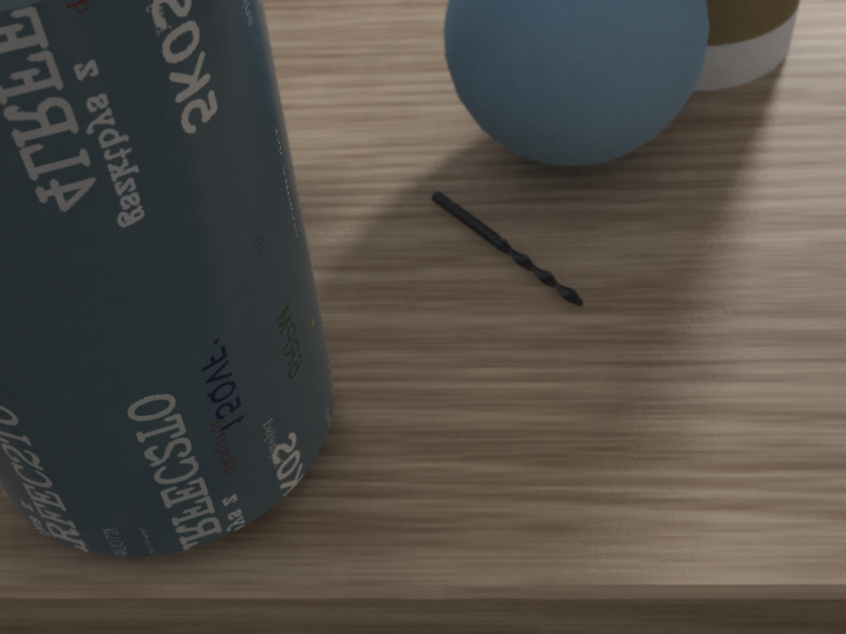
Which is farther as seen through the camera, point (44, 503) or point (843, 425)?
point (843, 425)

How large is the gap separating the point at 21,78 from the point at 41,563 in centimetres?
12.0

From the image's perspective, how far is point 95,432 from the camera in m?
0.18

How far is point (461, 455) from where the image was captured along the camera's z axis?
23.3 cm

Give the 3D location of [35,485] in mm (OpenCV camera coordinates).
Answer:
(-71, 31, 201)

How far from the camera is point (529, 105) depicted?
25.9 centimetres

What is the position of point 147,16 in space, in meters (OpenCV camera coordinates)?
(-0.035, -0.039, 0.140)

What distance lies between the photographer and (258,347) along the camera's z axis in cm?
19.2

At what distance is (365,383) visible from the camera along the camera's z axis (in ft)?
0.81

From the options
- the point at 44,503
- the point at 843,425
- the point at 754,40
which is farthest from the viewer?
the point at 754,40

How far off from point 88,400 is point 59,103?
57 mm

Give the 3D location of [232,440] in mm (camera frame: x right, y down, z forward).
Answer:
(-35, 23, 199)

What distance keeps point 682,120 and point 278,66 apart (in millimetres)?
123

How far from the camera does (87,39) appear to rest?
0.447ft

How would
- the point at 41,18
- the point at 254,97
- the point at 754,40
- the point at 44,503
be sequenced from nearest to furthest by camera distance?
1. the point at 41,18
2. the point at 254,97
3. the point at 44,503
4. the point at 754,40

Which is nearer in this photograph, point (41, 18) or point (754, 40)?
point (41, 18)

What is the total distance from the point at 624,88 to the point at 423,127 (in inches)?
2.93

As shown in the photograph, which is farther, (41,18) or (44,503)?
(44,503)

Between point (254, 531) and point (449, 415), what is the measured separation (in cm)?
4.9

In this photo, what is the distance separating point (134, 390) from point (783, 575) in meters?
0.13

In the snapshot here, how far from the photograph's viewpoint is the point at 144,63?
14.4cm

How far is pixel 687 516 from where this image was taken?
220mm

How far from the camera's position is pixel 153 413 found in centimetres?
18.5
